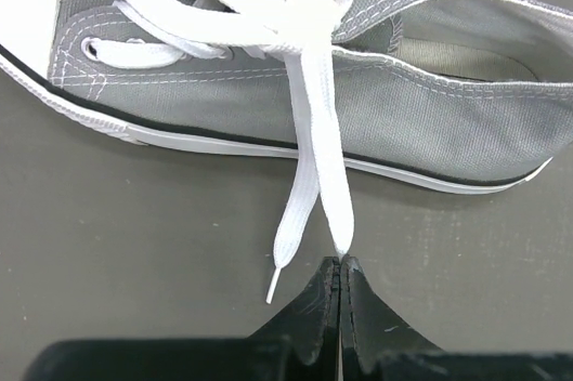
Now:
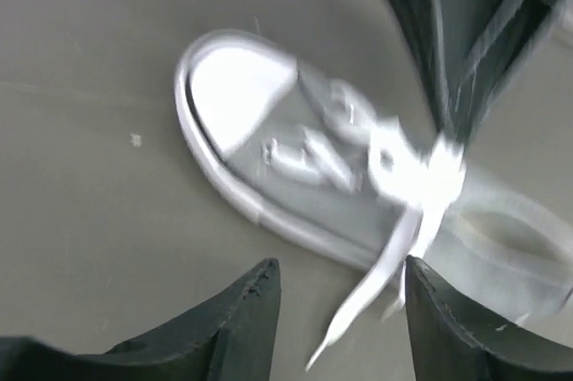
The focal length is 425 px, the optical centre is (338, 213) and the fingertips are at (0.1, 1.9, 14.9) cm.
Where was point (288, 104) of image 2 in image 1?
out of view
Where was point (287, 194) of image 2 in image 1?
[148, 101]
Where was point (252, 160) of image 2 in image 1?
[84, 76]
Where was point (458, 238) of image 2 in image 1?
[402, 74]
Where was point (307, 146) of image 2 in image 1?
[134, 25]
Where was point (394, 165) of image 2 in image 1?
[232, 4]
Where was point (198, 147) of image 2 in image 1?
[25, 83]
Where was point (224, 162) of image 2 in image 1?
[55, 92]
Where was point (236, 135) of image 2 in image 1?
[46, 49]
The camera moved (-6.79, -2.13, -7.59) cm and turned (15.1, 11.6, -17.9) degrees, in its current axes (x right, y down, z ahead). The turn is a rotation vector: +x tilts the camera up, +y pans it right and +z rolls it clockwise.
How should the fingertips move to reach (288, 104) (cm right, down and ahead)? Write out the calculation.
Same point in image 1: out of view, so can't triangulate
Estimated depth: about 23.0 cm
Right of the camera = (x - centre x) * depth / focal length = (288 - 338) * 23.0 / 425 = -2.7 cm
Down from the camera = (y - centre y) * depth / focal length = (104 - 213) * 23.0 / 425 = -5.9 cm
From the fingertips = (right, down, depth) - fingertips = (-2.7, -5.9, 23.0) - (0.1, 1.9, 14.9) = (-2.8, -7.8, 8.1) cm
If I closed now, would that point be between the fingertips? no
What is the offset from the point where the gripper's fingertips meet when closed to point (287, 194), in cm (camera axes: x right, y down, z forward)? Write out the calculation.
Same point in image 1: (148, 101)
Lens distortion: small
With the camera's turn undone = (148, 101) rotated by (-15.1, -11.6, 17.9) degrees = (79, 139)
Disparity in x = 79 - 287 = -208 px
Pixels from centre = 79 - 338 = -259 px
Depth = (focal length * move right - pixels from centre * move ahead) / disparity = (425 * (-6.79) - (-259) * (-7.59)) / (-208) = (-2885.75 - 1965.81) / (-208) = -4851.56 / (-208) = 23.3 cm
Right of the camera = (x - centre x) * depth / focal length = (287 - 338) * 23.3 / 425 = -2.8 cm
Down from the camera = (y - centre y) * depth / focal length = (194 - 213) * 23.3 / 425 = -1.0 cm
From the fingertips = (right, down, depth) - fingertips = (-2.8, -1.0, 23.3) - (0.1, 1.9, 14.9) = (-2.9, -2.9, 8.4) cm
If I closed now, would that point be between the fingertips? no
